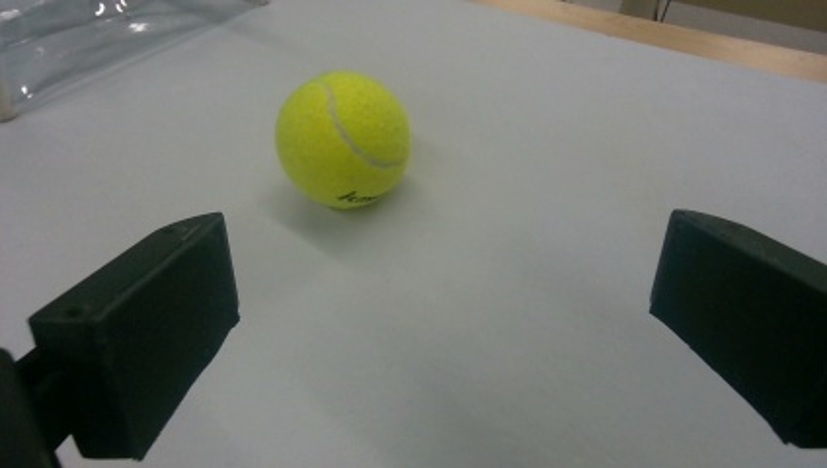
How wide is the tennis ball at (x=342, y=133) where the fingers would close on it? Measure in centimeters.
6.3
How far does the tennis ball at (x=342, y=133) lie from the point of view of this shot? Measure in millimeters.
184
